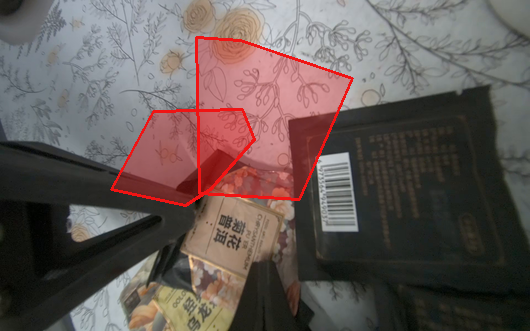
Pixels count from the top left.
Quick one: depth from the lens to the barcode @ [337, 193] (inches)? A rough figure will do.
4
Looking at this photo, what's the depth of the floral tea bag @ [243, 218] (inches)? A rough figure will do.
4
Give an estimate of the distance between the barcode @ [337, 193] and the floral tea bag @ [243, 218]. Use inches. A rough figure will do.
2
